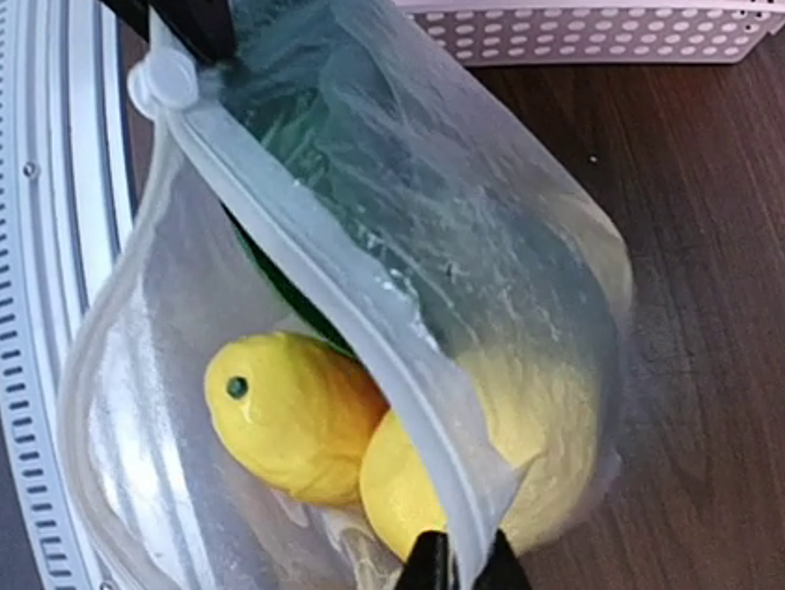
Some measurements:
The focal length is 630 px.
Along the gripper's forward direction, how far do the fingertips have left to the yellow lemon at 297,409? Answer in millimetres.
73 mm.

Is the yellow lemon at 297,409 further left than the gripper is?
Yes.

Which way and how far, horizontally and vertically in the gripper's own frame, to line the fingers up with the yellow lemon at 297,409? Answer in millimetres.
Left by 45 mm, then down by 32 mm.

